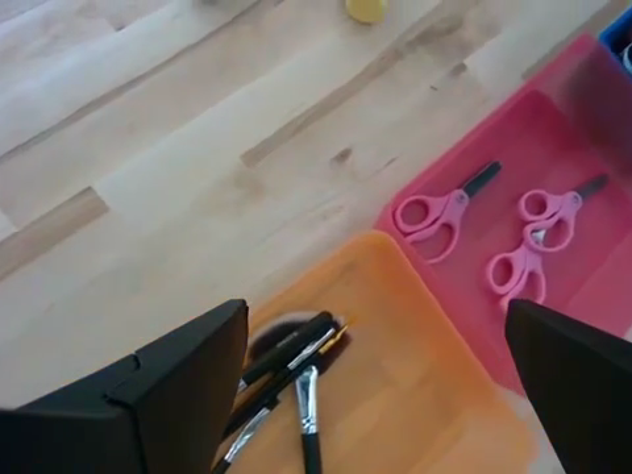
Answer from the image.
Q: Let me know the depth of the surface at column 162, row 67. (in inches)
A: about 13.2 inches
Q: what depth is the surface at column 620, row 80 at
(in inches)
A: about 13.5 inches
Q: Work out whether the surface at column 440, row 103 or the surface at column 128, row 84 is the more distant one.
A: the surface at column 440, row 103
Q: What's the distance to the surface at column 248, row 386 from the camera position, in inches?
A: about 11.5 inches
